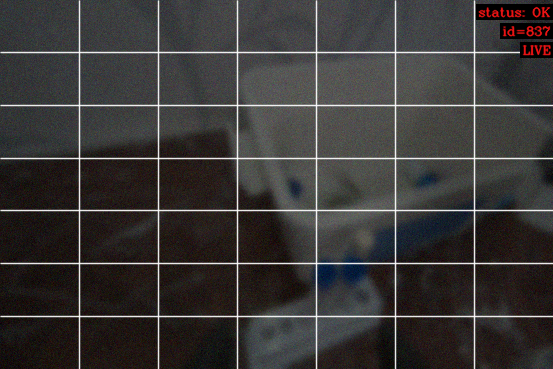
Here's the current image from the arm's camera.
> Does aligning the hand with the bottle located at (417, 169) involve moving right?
yes
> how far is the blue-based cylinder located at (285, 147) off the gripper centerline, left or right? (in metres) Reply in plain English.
The side offset from the fingertips to the blue-based cylinder located at (285, 147) works out to 0.024 m left.
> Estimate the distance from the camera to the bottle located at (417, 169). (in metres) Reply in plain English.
The camera sees the bottle located at (417, 169) at a depth of 0.440 m.
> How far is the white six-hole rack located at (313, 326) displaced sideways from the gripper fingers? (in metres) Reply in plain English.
The lateral shift required before the jaws line up with the white six-hole rack located at (313, 326) is 0.010 m right.
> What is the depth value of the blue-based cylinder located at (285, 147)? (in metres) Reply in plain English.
The camera is separated from the blue-based cylinder located at (285, 147) by 0.362 m.
